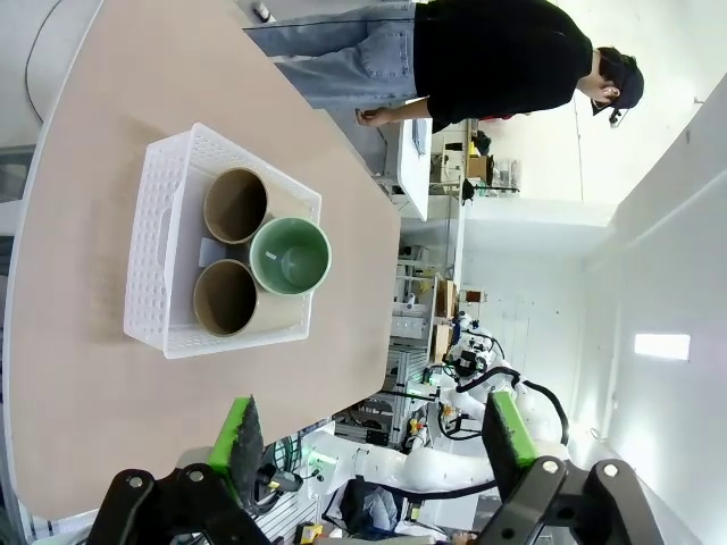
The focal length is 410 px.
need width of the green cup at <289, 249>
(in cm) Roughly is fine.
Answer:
About 9 cm
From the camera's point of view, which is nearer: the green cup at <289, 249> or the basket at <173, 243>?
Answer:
The basket
